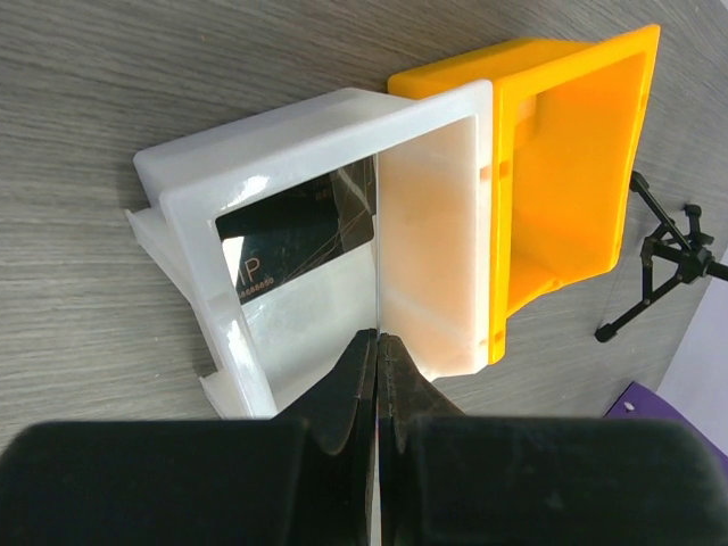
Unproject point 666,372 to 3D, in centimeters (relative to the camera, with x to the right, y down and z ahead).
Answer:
(50.6, 16.6, 79.6)

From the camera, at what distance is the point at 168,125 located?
189 mm

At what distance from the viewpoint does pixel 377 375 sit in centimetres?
10.1

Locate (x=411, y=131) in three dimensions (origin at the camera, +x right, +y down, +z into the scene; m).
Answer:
(0.016, -0.046, 0.160)

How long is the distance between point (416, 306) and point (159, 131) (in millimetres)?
148

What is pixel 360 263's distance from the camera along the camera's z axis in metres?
0.27

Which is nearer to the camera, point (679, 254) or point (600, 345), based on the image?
point (679, 254)

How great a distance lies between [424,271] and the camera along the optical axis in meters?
0.24

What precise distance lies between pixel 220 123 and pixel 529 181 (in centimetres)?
20.4

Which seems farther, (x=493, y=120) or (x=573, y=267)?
(x=573, y=267)

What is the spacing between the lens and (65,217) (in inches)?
7.13

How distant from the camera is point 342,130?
0.480ft

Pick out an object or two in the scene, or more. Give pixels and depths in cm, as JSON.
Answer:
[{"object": "black card", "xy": [292, 243], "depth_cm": 21.4}, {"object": "white bin", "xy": [191, 211], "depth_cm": 12.5}]

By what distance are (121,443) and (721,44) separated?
591 mm

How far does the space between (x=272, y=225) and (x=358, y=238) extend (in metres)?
0.05

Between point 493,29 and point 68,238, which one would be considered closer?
point 68,238

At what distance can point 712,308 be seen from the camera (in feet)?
2.56

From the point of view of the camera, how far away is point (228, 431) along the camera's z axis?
3.3 cm
